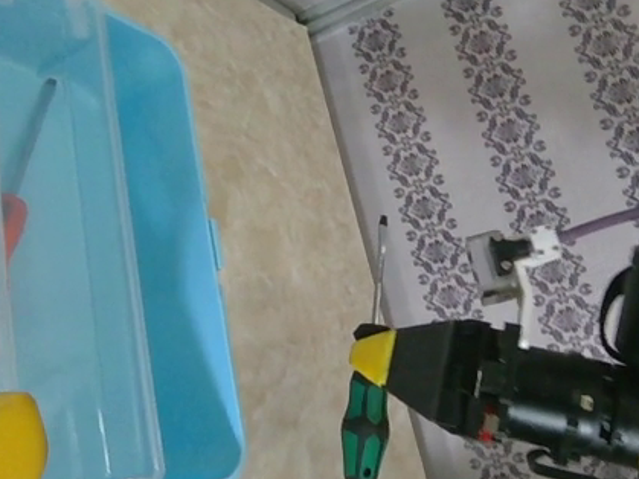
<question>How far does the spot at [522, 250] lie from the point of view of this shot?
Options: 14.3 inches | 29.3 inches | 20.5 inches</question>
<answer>14.3 inches</answer>
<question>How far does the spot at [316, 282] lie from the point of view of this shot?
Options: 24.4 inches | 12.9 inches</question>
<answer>24.4 inches</answer>
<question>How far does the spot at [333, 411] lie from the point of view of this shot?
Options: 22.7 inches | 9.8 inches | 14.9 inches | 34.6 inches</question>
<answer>22.7 inches</answer>
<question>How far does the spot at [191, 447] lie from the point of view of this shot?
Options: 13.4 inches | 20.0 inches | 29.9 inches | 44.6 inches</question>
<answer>13.4 inches</answer>
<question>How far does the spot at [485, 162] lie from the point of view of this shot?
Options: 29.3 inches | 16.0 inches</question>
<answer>29.3 inches</answer>
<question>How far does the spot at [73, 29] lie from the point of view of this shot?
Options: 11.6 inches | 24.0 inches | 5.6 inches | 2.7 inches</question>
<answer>11.6 inches</answer>
